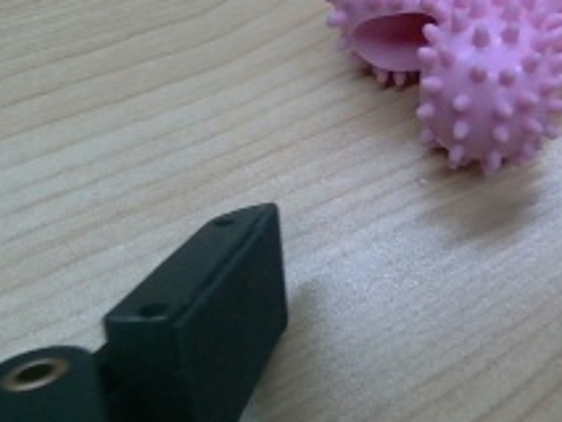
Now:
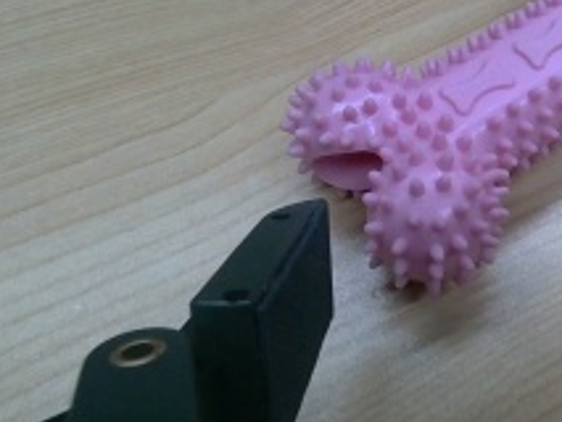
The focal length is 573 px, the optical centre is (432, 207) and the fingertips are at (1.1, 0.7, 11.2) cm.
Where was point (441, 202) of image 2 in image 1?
[507, 54]
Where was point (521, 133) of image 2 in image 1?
out of view
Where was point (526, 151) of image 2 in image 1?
out of view
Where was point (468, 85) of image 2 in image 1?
out of view
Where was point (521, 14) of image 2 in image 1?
out of view
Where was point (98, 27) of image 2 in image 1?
out of view
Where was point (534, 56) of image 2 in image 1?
out of view
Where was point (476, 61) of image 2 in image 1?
out of view
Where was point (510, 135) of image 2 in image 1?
out of view
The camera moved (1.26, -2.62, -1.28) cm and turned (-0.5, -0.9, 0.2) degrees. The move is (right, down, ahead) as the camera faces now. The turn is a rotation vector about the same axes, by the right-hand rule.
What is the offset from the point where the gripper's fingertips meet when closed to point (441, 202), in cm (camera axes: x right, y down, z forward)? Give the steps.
In image 1: (507, 54)
Lens distortion: small
Corrected for the turn = (507, 54) rotated by (0.5, 0.9, -0.2) degrees = (516, 48)
Disparity in y = 48 − 202 = -154 px
Pixels from centre = 48 − 207 = -159 px
Depth = (focal length × move down − pixels from centre × move ahead) ÷ disparity = (573 × (-2.62) − (-159) × (-1.28)) ÷ (-154) = (-1501.26 − 203.52) ÷ (-154) = -1704.78 ÷ (-154) = 11.1 cm
Right of the camera = (x − centre x) × depth ÷ focal length = (441 − 432) × 11.1 ÷ 573 = 0.2 cm
Down from the camera = (y − centre y) × depth ÷ focal length = (202 − 207) × 11.1 ÷ 573 = -0.1 cm
Offset = (right, down, depth) − fingertips = (0.2, -0.1, 11.1) − (1.1, 0.7, 11.2) = (-0.9, -0.8, -0.1) cm
Between the fingers? yes
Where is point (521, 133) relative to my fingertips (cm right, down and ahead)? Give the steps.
In image 1: out of view, so can't triangulate
Depth ≈ 12.5 cm
Right of the camera = (x − centre x) × depth ÷ focal length = (521 − 432) × 12.5 ÷ 573 = 1.9 cm
Down from the camera = (y − centre y) × depth ÷ focal length = (133 − 207) × 12.5 ÷ 573 = -1.6 cm
Offset = (right, down, depth) − fingertips = (1.9, -1.6, 12.5) − (1.1, 0.7, 11.2) = (0.8, -2.3, 1.3) cm
Between the fingers? no
